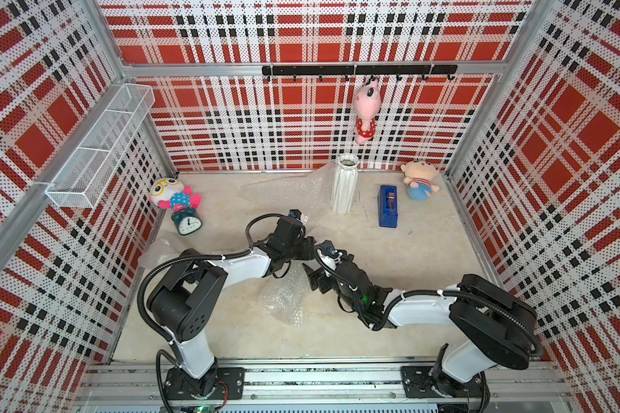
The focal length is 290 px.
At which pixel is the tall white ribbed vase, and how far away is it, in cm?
(344, 185), 97.8 cm
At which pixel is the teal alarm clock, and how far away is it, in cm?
(187, 221), 101.7 cm
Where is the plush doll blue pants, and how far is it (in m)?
(420, 177), 1.138 m
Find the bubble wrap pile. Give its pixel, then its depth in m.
(310, 194), 1.101 m
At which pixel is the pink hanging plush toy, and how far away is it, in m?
(366, 112), 0.939 m
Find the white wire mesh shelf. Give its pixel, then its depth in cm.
(90, 167), 72.9 cm
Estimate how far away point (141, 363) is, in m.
0.798
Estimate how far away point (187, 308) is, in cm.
47.7
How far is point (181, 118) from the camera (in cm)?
107.0
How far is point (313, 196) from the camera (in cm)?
109.2
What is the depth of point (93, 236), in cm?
80.3
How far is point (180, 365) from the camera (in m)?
0.583
